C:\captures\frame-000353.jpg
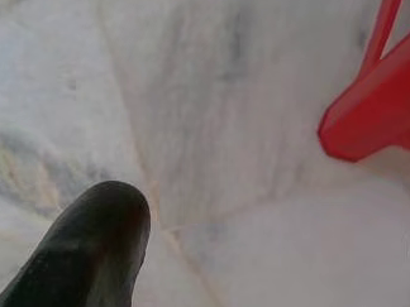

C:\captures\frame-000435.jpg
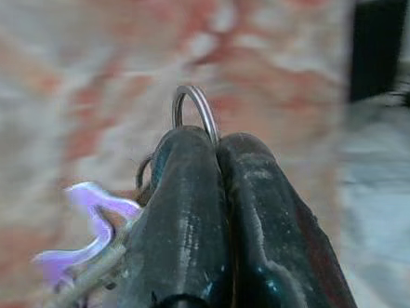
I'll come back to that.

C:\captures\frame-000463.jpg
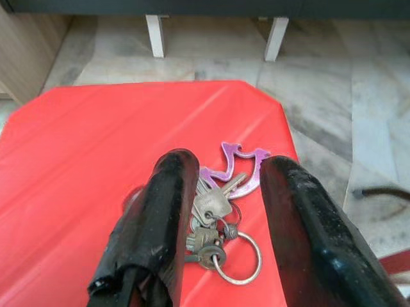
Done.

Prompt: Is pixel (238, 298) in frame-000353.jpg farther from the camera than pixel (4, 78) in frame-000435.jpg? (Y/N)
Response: Y

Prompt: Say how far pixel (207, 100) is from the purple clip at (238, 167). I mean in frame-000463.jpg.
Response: Approx. 7.8 cm

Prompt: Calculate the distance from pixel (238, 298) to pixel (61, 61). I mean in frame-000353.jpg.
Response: Approx. 38.2 cm

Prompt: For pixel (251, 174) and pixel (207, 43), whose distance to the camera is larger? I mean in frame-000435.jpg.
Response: Pixel (207, 43)

